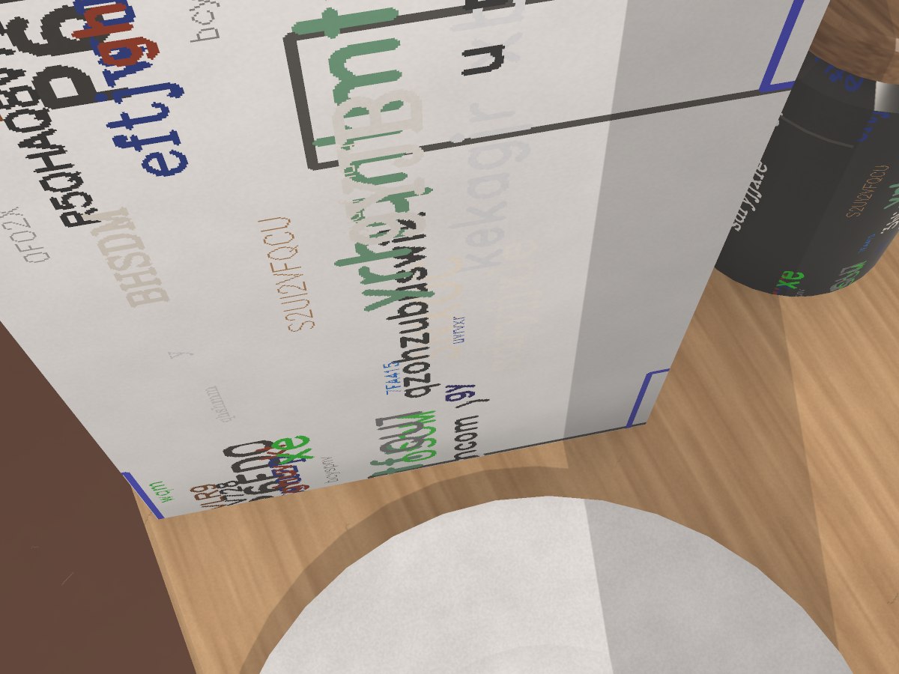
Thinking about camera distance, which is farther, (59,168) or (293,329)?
(293,329)

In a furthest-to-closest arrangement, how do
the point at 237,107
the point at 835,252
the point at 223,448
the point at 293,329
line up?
the point at 835,252
the point at 223,448
the point at 293,329
the point at 237,107

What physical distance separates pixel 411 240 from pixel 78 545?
83.8 cm

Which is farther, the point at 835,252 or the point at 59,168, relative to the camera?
the point at 835,252

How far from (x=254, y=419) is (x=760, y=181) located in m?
0.157

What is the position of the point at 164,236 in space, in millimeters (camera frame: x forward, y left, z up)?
(201, 51, 18)

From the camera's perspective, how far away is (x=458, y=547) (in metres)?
0.312

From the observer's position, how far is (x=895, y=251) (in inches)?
14.76

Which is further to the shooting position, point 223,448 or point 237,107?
point 223,448

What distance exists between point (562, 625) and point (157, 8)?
0.712 feet

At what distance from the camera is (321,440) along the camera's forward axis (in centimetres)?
30.3

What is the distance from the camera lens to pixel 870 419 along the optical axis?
34.8 cm

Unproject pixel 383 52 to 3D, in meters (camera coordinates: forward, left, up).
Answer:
(0.169, 0.010, 0.043)

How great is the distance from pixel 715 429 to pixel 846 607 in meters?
0.064

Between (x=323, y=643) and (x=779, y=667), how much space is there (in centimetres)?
12.3

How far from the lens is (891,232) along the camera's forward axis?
1.109 feet

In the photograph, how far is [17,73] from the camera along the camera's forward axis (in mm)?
157

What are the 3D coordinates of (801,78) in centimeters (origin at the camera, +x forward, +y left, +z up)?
(27.9, -8.8, 6.5)

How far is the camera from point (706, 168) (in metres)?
0.218

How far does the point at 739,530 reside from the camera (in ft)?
1.090

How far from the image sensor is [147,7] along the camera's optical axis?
0.151 meters

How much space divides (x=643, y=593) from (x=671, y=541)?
0.055ft

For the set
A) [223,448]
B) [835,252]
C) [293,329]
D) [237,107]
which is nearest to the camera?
[237,107]
